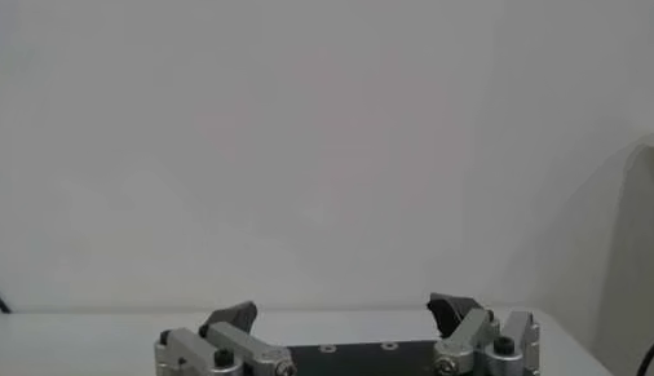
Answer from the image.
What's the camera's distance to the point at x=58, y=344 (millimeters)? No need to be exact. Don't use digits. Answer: four hundred ninety millimetres
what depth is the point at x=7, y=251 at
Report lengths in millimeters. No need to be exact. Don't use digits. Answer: five hundred seventy-two millimetres
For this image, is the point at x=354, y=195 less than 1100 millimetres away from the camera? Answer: yes
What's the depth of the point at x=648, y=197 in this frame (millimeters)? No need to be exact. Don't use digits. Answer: five hundred one millimetres
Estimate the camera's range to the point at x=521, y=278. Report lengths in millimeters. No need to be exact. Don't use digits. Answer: five hundred fifty-one millimetres
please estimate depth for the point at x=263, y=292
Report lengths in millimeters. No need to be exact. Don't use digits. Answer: five hundred sixty-nine millimetres
